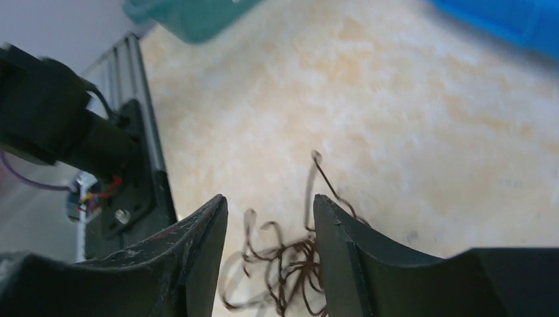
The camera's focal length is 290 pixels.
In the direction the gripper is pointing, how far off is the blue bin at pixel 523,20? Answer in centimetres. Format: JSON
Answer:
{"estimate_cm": 8.5}
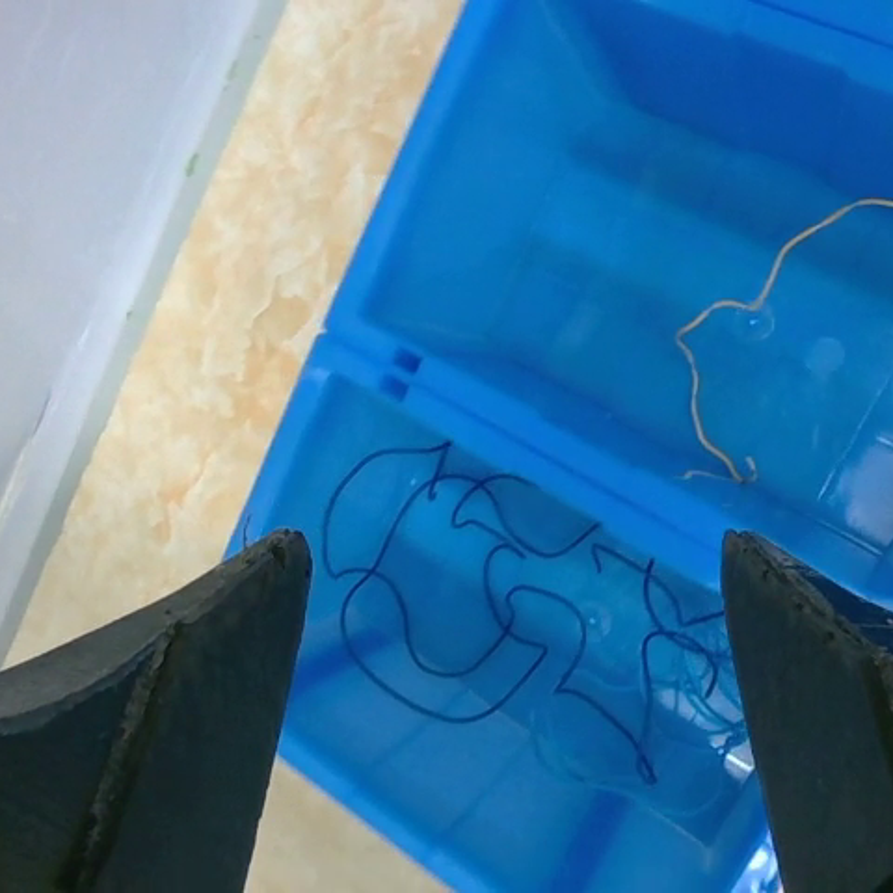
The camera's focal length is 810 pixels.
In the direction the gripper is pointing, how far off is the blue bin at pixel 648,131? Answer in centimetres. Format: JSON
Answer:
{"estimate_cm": 25.6}
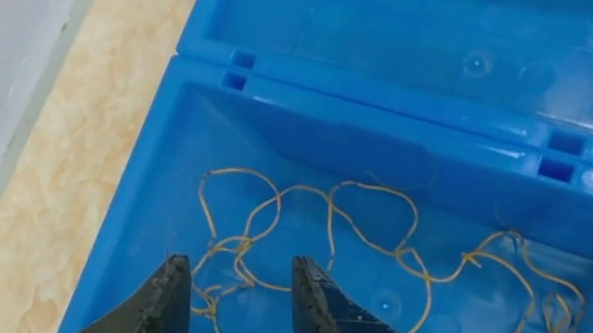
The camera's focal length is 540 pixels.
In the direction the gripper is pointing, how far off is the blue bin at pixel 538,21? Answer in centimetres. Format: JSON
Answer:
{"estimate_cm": 19.8}
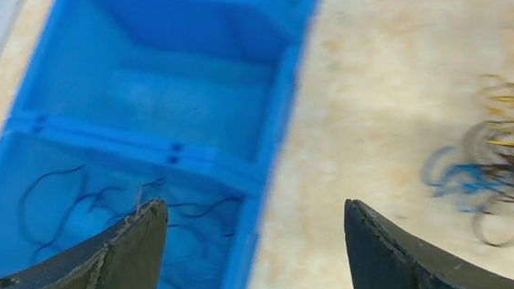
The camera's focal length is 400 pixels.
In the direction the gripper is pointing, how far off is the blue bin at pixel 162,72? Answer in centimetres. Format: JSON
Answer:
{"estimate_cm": 29.7}
